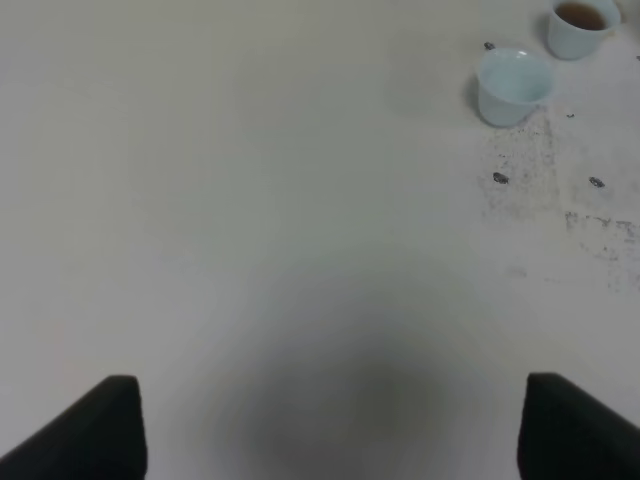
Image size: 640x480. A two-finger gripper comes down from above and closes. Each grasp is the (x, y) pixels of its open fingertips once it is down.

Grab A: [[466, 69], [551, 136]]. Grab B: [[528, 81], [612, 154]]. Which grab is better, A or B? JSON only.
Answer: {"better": "A", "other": "finger_hits_object"}

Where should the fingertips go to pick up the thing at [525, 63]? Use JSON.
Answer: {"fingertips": [[456, 83], [556, 119]]}

